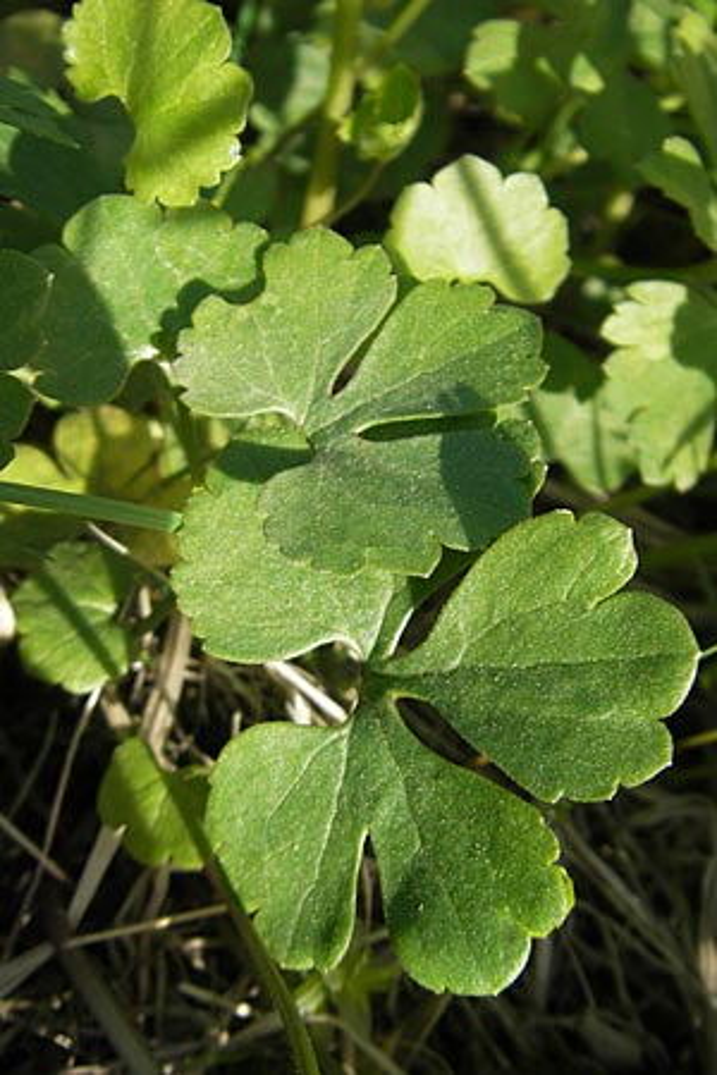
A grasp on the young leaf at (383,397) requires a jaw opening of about 4 cm.
